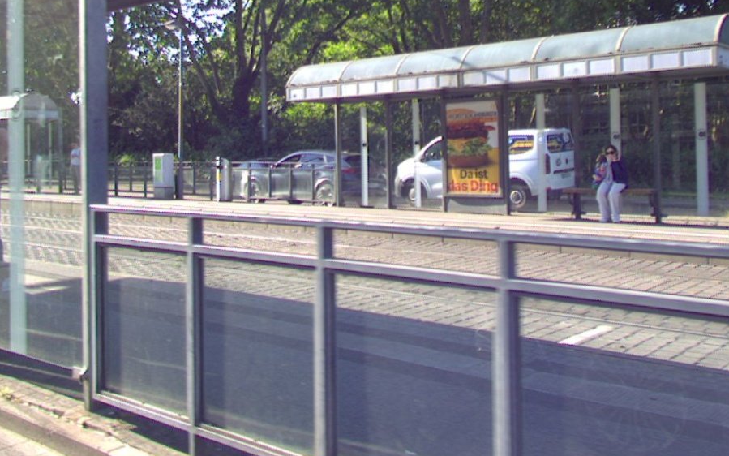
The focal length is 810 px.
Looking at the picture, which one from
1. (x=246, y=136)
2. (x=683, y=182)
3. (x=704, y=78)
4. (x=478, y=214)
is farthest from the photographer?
(x=246, y=136)

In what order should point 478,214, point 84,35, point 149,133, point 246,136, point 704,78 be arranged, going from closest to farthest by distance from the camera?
point 84,35 < point 704,78 < point 478,214 < point 246,136 < point 149,133

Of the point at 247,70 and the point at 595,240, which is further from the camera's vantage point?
the point at 247,70

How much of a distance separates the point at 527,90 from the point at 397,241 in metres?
3.88

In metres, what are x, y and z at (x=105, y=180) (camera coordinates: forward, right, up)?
(3.73, -1.21, 0.21)

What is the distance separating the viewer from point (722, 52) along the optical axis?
37.2 feet

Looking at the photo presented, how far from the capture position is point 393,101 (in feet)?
54.9

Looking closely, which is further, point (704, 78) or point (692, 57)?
point (704, 78)

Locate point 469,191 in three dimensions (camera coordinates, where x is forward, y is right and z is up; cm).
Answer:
(1563, 198, 68)

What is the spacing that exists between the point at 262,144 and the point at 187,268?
2788 centimetres

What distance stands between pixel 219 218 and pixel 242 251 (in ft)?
11.9

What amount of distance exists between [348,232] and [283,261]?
3.02 metres

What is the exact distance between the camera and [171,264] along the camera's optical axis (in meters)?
11.3

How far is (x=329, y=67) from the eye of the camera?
1620 centimetres

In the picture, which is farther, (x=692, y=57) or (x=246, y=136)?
(x=246, y=136)

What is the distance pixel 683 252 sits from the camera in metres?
10.7

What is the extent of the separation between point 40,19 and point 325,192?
11310 millimetres

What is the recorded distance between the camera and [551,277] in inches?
389

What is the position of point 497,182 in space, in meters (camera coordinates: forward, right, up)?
(15.24, 2.46, 0.85)

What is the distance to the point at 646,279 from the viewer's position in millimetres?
9678

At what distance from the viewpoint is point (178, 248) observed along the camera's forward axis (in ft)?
43.3

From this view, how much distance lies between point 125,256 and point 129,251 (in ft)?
3.07

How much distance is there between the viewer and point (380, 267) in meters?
11.0
